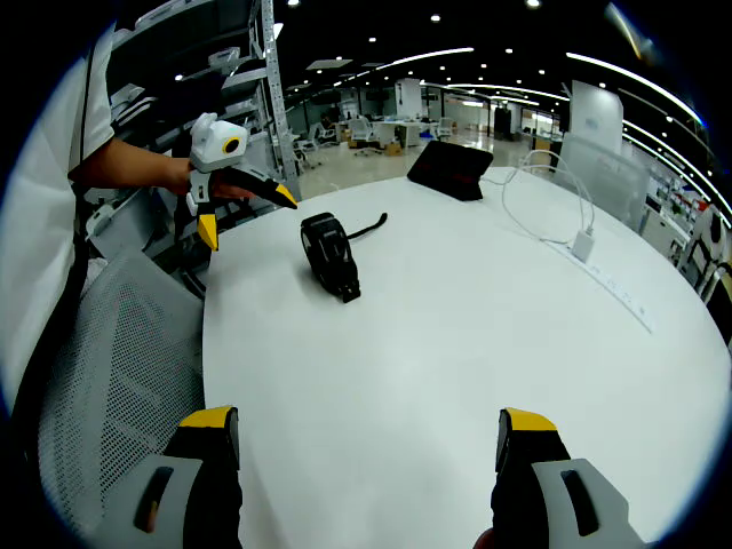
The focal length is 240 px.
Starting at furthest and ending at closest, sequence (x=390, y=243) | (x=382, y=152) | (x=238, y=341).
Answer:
(x=382, y=152) → (x=390, y=243) → (x=238, y=341)

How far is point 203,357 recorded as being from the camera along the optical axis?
0.772 feet

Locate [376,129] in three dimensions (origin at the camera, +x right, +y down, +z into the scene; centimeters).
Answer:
(13.4, -304.1, 384.0)

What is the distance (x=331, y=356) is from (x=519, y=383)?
0.190 meters

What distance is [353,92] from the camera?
425.8cm

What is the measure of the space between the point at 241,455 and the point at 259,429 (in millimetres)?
32

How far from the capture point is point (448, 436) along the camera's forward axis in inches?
6.47

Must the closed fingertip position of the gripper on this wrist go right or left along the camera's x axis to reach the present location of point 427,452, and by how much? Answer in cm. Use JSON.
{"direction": "right", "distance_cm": 4.1}

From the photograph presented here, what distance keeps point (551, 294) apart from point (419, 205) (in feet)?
1.070

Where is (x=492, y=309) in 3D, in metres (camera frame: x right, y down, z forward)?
(0.146, 0.022, 0.261)

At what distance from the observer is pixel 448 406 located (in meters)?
0.184

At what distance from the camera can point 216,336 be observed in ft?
0.854

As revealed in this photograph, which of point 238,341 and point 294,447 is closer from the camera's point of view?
point 294,447

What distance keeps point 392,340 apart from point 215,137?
332mm

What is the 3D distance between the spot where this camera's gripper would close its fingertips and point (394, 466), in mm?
79

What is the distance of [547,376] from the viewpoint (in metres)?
0.186

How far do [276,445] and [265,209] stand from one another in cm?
103.6

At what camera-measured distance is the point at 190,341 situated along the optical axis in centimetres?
25.7

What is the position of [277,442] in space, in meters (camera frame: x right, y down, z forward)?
(-0.079, 0.130, 0.167)

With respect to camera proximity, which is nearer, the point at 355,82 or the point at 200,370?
the point at 200,370

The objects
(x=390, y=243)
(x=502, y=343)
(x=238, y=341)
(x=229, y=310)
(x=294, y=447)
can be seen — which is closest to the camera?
(x=294, y=447)

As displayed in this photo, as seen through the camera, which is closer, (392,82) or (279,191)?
(279,191)

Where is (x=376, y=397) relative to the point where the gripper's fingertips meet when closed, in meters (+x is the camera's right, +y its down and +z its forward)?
(0.002, 0.032, 0.072)

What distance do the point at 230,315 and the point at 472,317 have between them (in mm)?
307

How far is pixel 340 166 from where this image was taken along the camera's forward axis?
3.329 m

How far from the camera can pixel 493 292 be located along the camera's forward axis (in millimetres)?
282

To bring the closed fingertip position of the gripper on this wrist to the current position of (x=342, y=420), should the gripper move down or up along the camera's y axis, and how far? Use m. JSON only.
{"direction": "down", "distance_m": 0.048}
